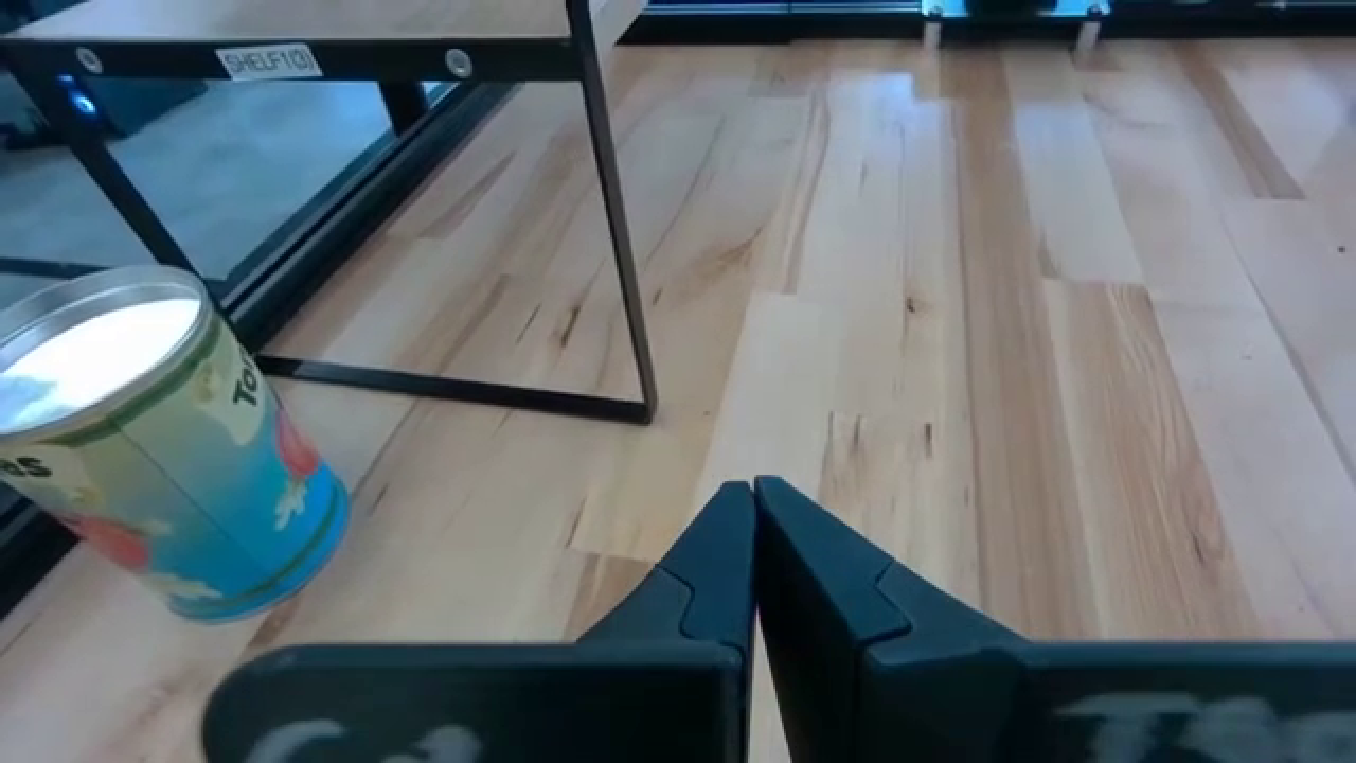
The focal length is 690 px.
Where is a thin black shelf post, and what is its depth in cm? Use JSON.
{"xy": [615, 213], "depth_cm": 21.1}
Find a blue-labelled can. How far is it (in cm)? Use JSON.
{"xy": [157, 458], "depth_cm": 18.0}
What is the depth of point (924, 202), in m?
0.366
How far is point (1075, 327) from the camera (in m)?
0.292
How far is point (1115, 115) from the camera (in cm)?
41.4
